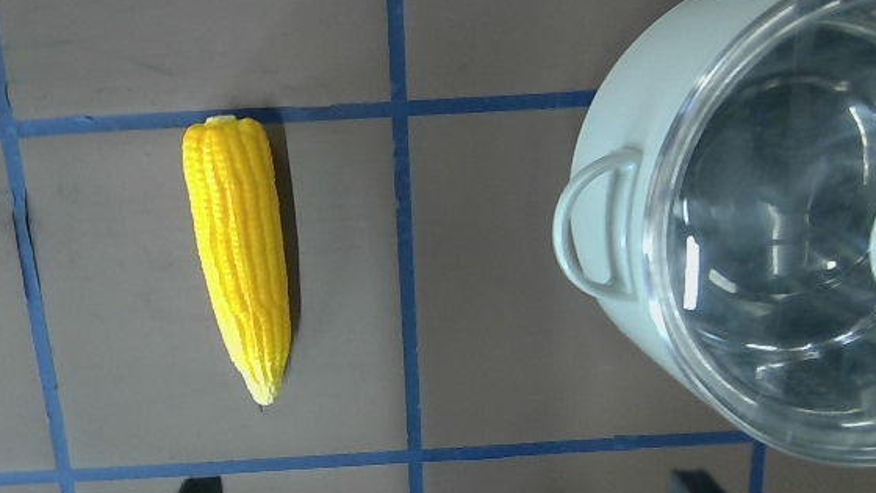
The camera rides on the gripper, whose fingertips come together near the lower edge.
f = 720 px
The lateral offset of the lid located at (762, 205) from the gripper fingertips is 20.7 cm right.
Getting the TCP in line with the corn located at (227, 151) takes 9.9 cm left and 7.6 cm up.
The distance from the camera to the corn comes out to 40.3 cm.
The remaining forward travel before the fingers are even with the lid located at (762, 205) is 26.4 cm.
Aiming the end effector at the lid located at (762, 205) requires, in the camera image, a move up.
